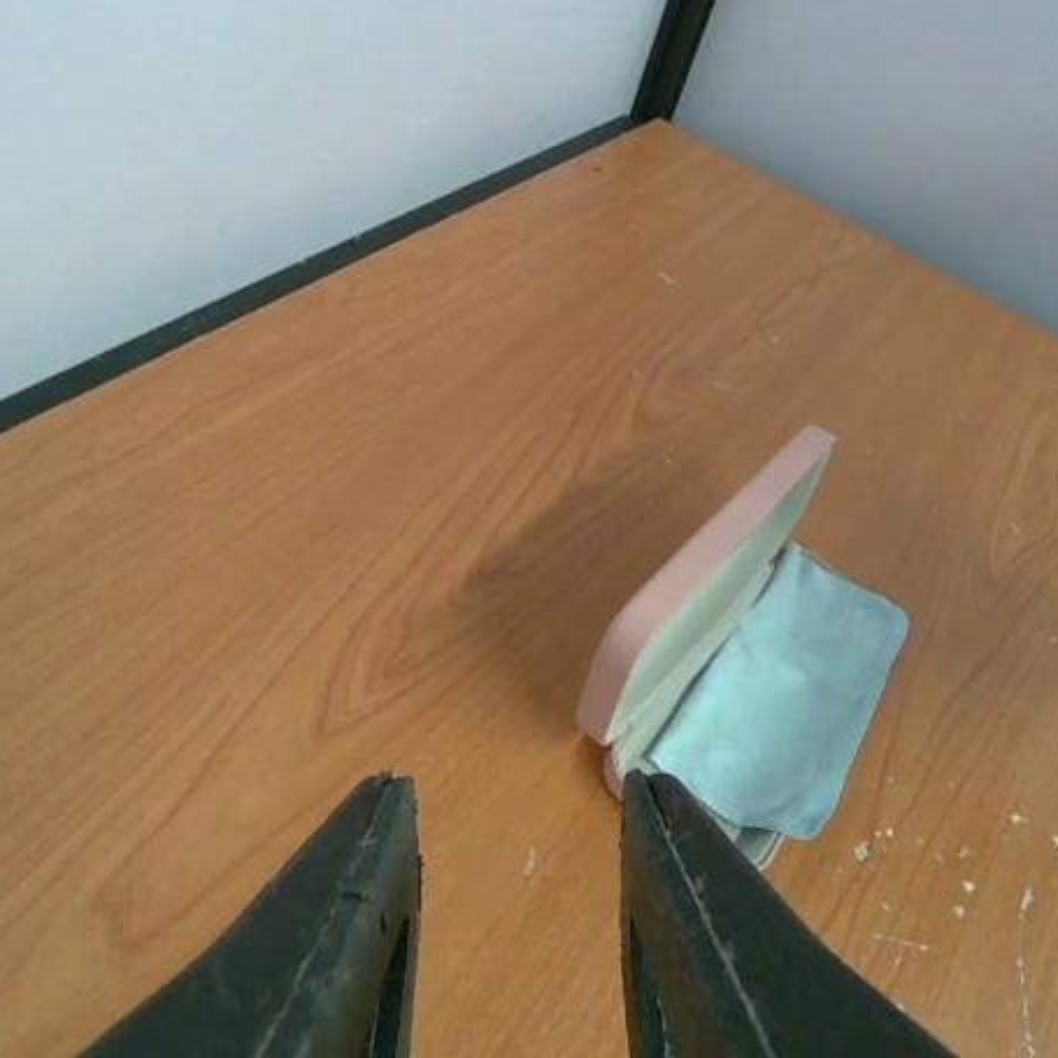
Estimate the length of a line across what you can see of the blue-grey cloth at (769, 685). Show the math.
Actual size ~ 6.5 cm
Edge pixels: (720, 652), (859, 745)
Apparent size = sqrt((859 - 720)**2 + (745 - 652)**2) = 167 px
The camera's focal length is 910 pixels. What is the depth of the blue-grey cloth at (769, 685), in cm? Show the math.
Distance from the camera = focal length * actual size / apparent size = 910 * 6.5 / 167 = 35.4 cm
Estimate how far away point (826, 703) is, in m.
0.381
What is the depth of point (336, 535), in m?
0.394
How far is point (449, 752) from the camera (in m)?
0.339
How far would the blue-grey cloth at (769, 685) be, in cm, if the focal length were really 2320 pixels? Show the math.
Distance from the camera = focal length * actual size / apparent size = 2320 * 6.5 / 167 = 90.3 cm
